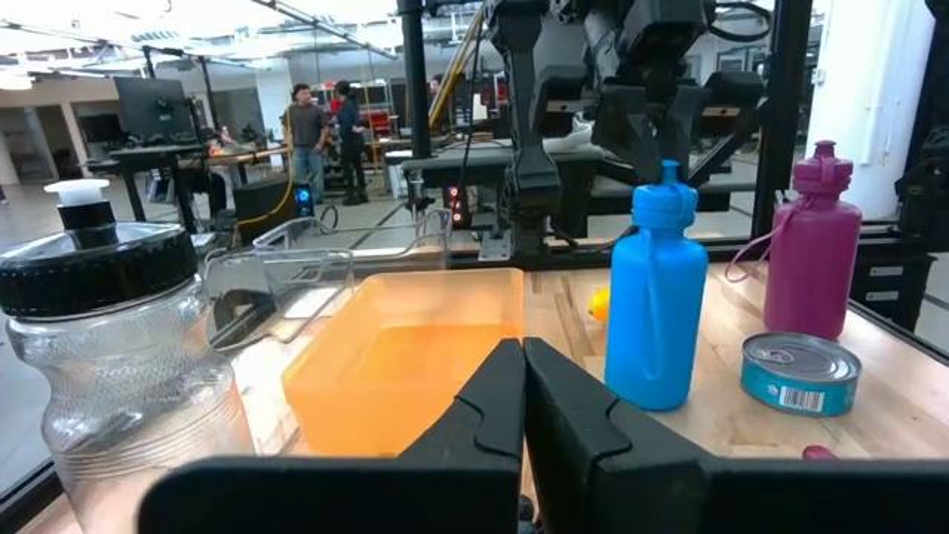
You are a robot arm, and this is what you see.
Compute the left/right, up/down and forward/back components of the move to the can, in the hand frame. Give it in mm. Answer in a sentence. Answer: Measured from the fingertips in the gripper frame, the can lies 250 millimetres right, 150 millimetres down and 238 millimetres forward.
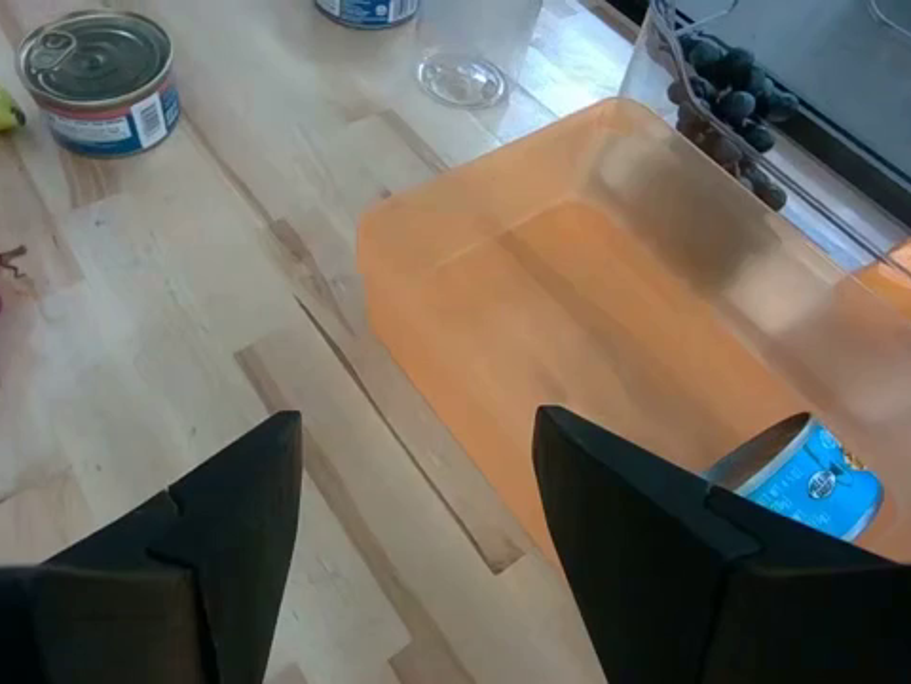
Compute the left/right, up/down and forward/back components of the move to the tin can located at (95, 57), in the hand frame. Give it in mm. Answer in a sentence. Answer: Measured from the fingertips in the gripper frame, the tin can located at (95, 57) lies 170 millimetres left, 81 millimetres up and 290 millimetres forward.
